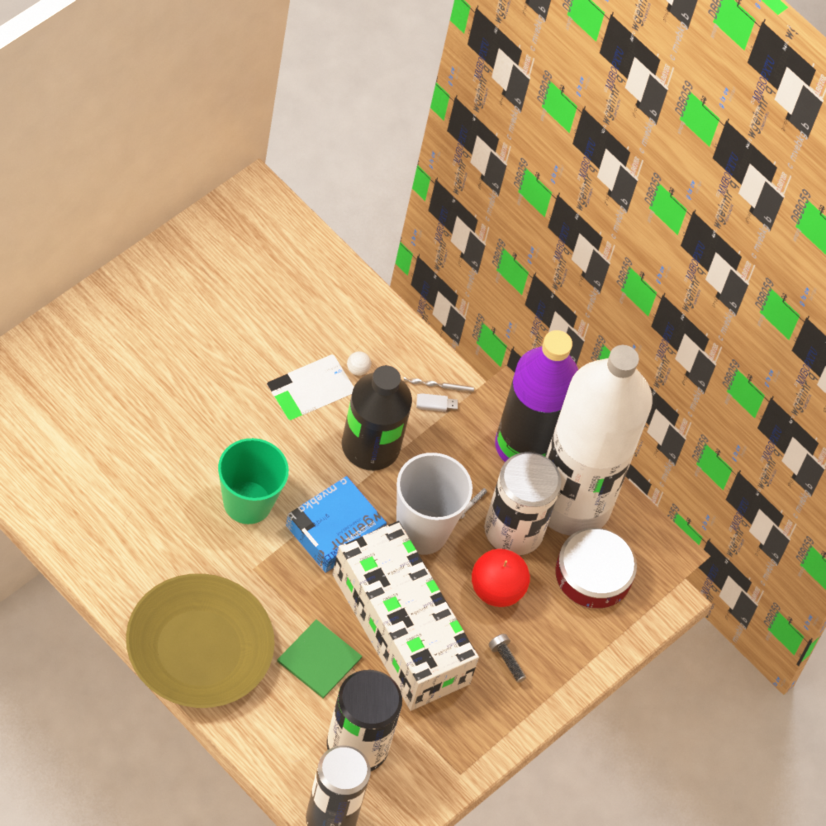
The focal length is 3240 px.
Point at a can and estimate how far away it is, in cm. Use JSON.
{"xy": [522, 503], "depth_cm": 342.0}
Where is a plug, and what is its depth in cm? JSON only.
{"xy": [435, 402], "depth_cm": 359.7}
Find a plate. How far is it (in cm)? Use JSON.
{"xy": [200, 640], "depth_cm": 342.3}
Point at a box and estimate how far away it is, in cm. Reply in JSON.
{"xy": [405, 615], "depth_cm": 339.4}
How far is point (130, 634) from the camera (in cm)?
339.5
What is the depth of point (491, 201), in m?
4.085
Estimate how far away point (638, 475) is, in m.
4.203
